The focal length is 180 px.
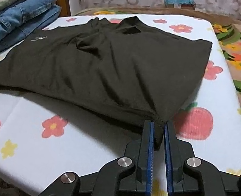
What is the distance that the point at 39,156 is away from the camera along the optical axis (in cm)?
16.8

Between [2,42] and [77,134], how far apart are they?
36.6cm

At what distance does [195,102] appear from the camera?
0.193 metres

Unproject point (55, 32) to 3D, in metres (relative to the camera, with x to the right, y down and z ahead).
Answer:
(-0.160, -0.149, 0.405)

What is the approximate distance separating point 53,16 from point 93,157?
47.8cm

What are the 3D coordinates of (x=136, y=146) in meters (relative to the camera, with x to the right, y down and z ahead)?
(0.008, 0.026, 0.097)

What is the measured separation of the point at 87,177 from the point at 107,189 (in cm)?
1.6

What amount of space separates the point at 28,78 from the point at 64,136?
13.2 centimetres

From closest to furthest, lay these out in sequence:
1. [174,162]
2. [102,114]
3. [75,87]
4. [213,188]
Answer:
[213,188] → [174,162] → [102,114] → [75,87]

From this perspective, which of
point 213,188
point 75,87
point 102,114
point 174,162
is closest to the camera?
point 213,188

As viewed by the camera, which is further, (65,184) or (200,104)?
(200,104)

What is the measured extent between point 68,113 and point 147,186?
0.156m

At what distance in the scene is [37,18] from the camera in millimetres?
442

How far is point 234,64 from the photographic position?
0.689 metres

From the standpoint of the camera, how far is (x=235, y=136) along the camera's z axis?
0.152m

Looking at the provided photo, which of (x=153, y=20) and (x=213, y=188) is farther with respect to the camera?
(x=153, y=20)

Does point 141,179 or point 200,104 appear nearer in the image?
point 141,179

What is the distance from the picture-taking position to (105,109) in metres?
0.181

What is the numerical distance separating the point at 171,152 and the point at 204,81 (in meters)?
0.161

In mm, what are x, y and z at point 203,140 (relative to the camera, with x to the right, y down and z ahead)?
(74, 41, 156)

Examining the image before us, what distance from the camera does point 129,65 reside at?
227mm

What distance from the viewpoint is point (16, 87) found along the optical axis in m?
0.268

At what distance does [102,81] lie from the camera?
0.700 feet
